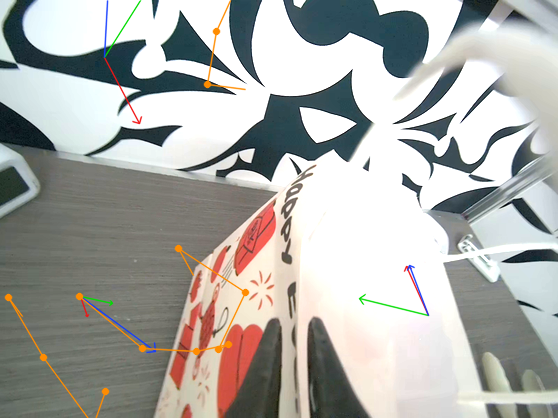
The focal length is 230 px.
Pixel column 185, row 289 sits 34.4 cm from the camera.
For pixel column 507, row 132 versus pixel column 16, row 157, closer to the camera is pixel column 16, row 157.
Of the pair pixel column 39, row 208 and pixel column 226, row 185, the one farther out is pixel column 226, row 185.
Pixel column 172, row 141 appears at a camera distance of 43.0 cm.
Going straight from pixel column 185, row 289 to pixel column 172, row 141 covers 24.5 cm.
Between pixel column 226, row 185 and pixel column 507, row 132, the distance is 62.5 cm.
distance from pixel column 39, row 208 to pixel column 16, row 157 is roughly 7.1 cm
